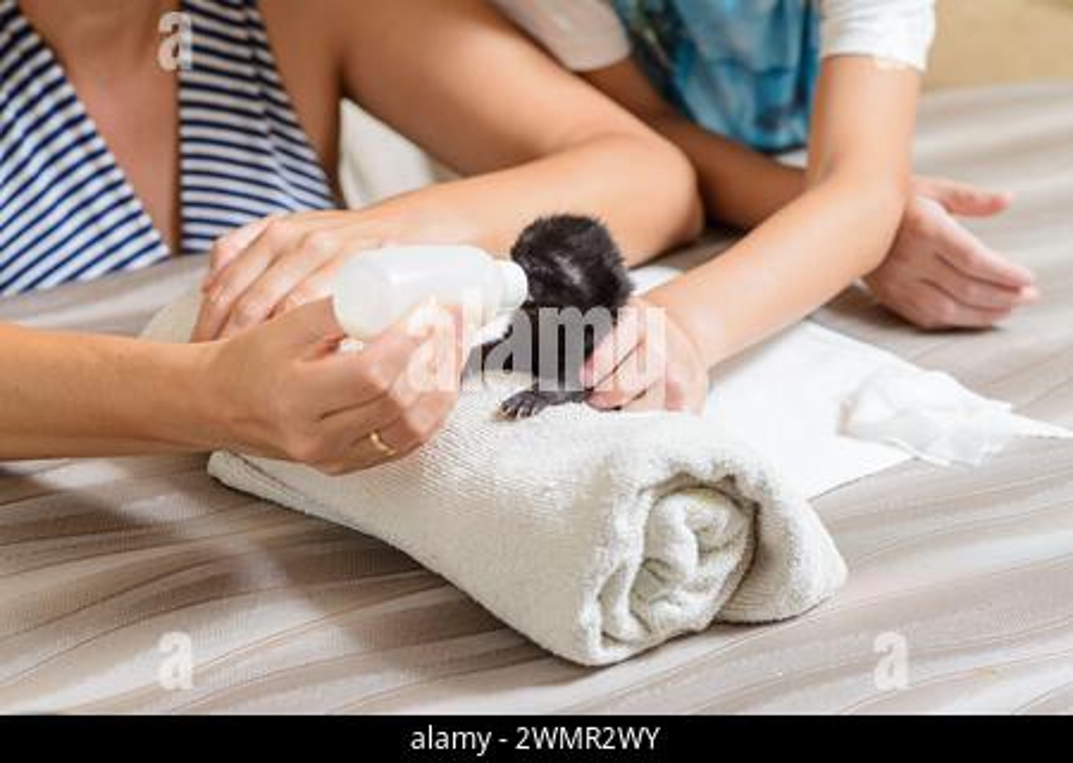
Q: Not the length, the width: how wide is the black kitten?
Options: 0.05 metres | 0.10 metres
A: 0.05 metres
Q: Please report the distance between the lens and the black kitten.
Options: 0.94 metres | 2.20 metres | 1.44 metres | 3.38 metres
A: 1.44 metres
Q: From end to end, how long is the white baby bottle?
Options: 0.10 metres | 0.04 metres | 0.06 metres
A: 0.10 metres
